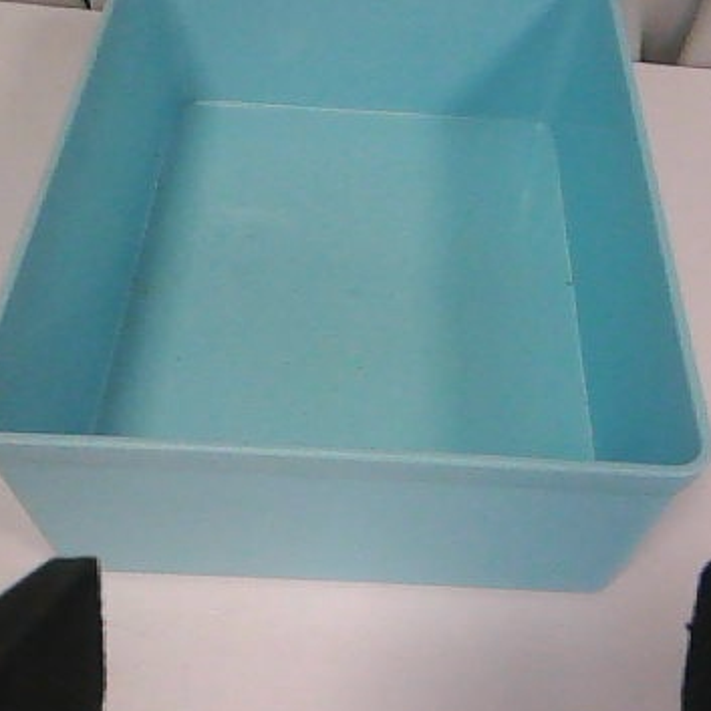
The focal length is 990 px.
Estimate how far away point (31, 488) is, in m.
0.331
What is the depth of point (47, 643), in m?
0.097
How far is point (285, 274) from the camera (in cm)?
48.9
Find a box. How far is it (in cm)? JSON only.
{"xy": [337, 319], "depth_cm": 47.5}
